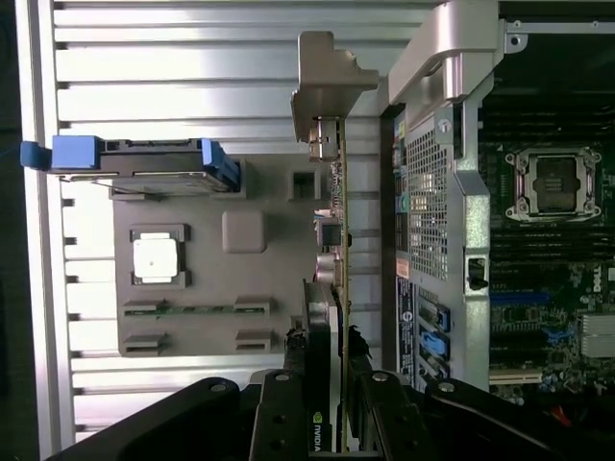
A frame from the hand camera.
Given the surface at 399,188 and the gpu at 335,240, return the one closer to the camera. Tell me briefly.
The gpu at 335,240 is closest.
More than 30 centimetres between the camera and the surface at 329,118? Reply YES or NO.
NO
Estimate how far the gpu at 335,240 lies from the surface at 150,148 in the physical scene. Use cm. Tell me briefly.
It's about 15.6 centimetres.
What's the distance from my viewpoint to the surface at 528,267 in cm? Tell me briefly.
Depth: 39.1 centimetres.
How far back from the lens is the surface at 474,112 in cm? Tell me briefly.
Estimated at 24.8 centimetres.
